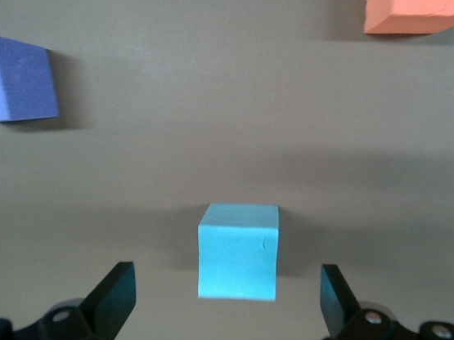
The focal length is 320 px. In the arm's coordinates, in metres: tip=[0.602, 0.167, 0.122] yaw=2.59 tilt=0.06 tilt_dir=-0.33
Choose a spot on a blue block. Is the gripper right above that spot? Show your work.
Blue block: at (237, 234)
Spot straight below the gripper: (243, 216)
Error right in the picture ≈ -0.004 m
Error up in the picture ≈ -0.009 m
Picture right, in the arm's axes = (cos(yaw), sin(yaw)) = (cos(2.59), sin(2.59)) = (-0.852, 0.524)
Picture up, in the arm's axes = (-sin(yaw), cos(yaw)) = (-0.524, -0.852)
Move = error right × picture right + error up × picture up = -0.004 × (-0.852, 0.524) + (-0.009) × (-0.524, -0.852) = (0.008, 0.006) m
Target = tip + move = (0.602, 0.167) + (0.008, 0.006) = (0.610, 0.173) m
Distance to move = √(0.008² + 0.006²) = 0.010 m
Lined up (within 0.02 m)? 0.010 < 0.02, so yes
